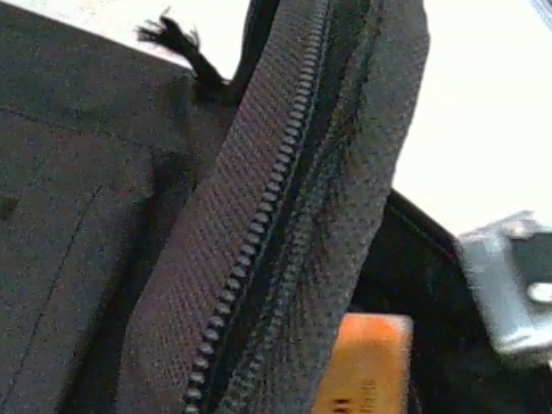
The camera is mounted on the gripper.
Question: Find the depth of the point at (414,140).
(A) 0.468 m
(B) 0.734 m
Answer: (A) 0.468 m

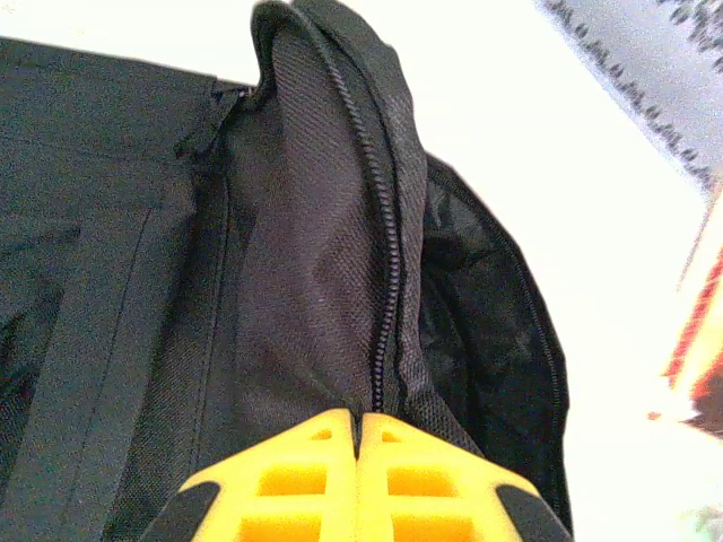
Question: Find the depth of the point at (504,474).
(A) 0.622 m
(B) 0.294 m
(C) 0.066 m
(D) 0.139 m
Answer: (C) 0.066 m

